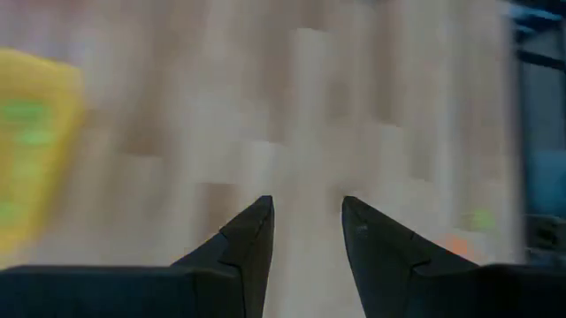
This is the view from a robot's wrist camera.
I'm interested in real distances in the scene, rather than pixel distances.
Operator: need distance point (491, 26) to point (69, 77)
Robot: About 52.3 centimetres
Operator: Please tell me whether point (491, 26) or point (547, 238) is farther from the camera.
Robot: Point (491, 26)
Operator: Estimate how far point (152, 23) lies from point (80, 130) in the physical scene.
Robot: About 12.9 centimetres
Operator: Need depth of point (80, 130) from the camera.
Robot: About 26.2 centimetres
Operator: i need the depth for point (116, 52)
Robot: About 28.0 centimetres
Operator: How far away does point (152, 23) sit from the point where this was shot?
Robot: About 29.3 centimetres
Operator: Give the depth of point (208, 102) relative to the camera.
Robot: About 29.5 centimetres
